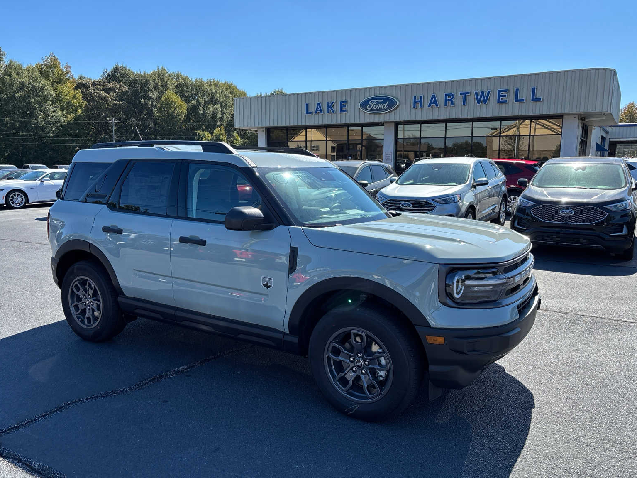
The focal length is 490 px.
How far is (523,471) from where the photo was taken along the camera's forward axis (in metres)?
2.79

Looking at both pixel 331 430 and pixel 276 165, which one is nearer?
pixel 331 430

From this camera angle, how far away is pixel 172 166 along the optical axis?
14.3 feet

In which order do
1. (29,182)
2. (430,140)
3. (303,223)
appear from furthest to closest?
(430,140) > (29,182) > (303,223)

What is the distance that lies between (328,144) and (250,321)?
87.5ft

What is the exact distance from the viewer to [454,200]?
964 cm

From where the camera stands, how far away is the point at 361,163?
13000 millimetres

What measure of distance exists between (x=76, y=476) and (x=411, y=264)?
2.29m

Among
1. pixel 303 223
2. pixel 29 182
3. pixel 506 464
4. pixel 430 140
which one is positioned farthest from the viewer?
pixel 430 140

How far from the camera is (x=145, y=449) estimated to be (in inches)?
119

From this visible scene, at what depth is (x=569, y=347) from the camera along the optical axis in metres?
4.62

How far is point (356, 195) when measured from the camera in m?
4.53

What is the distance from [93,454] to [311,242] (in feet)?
6.18

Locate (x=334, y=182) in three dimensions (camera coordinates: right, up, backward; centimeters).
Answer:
(15, 51, -447)

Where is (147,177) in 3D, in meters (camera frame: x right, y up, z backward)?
(-1.57, 0.57, -4.51)

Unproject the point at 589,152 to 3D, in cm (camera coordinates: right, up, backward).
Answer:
(1569, 501, -2852)

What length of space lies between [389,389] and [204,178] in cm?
227

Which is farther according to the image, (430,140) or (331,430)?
(430,140)

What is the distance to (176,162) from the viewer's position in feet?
14.2

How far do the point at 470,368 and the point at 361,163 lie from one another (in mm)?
10360

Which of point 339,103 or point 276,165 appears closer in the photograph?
point 276,165

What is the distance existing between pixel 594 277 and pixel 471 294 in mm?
5424

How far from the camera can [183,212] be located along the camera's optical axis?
4181 mm
